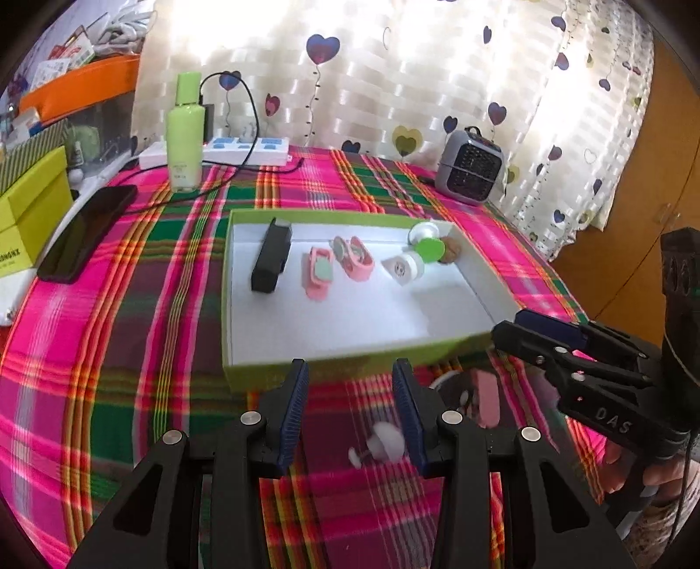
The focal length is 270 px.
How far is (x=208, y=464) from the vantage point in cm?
6.2

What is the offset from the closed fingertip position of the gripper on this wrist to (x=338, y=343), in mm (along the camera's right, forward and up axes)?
(-8, 57, 3)

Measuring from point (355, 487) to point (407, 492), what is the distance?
32mm

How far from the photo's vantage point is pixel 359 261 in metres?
0.232

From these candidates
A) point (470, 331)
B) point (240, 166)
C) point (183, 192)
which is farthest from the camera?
point (240, 166)

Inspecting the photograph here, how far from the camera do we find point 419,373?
187 mm

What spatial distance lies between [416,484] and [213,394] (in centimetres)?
13.3

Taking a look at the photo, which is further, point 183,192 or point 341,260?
point 183,192

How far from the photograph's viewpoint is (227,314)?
5.96 inches

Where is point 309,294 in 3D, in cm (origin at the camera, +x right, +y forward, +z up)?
(-3.1, 20.8, 0.2)

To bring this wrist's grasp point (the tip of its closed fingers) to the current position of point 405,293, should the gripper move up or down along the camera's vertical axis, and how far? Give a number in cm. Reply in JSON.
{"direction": "up", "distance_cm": 3.8}

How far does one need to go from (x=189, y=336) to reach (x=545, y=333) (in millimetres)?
248

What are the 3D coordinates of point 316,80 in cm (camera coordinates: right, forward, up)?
(-6.3, 38.4, 40.9)

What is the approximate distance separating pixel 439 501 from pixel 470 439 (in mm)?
105

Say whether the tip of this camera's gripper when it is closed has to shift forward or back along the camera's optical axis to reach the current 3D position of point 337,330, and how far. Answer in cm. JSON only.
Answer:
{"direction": "forward", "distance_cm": 6.4}

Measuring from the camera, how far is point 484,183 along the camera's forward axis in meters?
0.417

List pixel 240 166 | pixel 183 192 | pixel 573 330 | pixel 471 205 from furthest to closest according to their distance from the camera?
pixel 471 205 > pixel 240 166 > pixel 183 192 > pixel 573 330

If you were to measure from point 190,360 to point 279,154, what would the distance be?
1.086ft

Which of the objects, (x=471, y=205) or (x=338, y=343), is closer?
(x=338, y=343)

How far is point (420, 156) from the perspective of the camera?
55.3cm

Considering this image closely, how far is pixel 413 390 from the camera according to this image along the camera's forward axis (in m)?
0.091

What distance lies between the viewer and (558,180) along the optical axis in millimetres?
653

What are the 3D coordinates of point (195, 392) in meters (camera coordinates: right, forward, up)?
(-0.093, 0.137, -0.057)

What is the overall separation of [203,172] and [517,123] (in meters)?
0.686

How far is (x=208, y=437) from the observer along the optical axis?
0.070 metres

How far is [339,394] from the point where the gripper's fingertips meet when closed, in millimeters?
41

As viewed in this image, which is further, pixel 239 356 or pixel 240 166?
pixel 240 166
